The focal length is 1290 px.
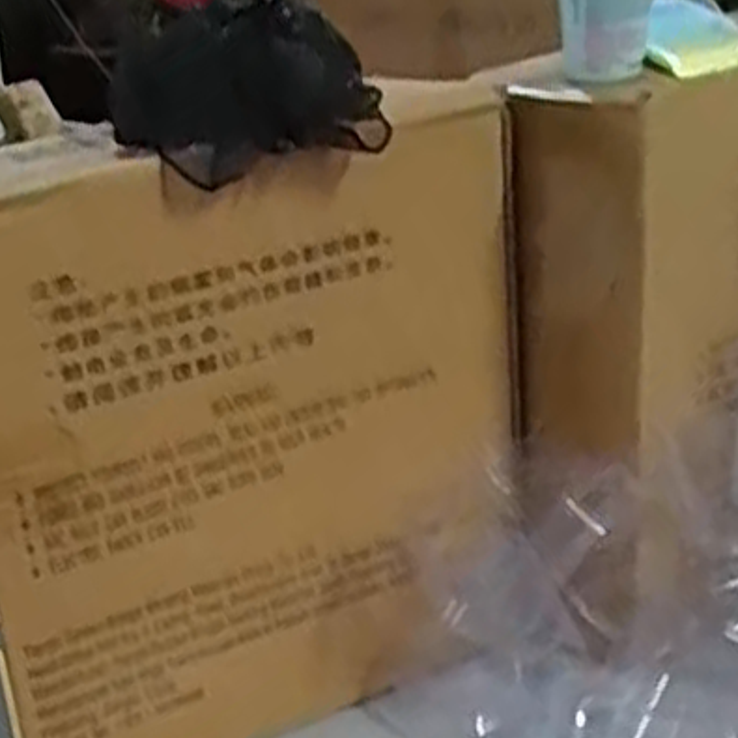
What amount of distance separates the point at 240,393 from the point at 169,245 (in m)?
0.07

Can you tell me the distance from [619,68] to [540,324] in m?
0.12

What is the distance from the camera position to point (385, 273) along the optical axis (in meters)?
0.57

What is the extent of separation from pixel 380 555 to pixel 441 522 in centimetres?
3.3

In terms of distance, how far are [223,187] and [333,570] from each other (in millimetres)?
192

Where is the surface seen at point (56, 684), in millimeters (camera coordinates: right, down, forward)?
(-132, 134, 527)

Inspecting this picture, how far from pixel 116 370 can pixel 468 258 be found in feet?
0.56

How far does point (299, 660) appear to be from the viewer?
595 millimetres

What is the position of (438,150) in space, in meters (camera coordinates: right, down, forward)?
(0.028, -0.092, 0.562)

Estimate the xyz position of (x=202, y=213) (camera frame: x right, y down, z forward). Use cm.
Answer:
(-6.6, -6.1, 51.3)

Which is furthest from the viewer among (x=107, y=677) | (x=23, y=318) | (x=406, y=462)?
(x=406, y=462)

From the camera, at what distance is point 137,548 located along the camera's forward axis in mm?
534

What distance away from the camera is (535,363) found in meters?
0.63

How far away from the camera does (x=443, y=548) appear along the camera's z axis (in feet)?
1.99

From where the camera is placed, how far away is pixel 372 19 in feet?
4.70

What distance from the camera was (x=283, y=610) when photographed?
1.915ft

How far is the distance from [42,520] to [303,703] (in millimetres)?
169

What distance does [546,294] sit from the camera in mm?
619

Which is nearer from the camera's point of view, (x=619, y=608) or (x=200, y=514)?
(x=200, y=514)

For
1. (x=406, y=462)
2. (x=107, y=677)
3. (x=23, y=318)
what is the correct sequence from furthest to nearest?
(x=406, y=462) → (x=107, y=677) → (x=23, y=318)

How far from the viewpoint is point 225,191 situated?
50.9cm

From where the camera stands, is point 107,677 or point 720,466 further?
point 720,466
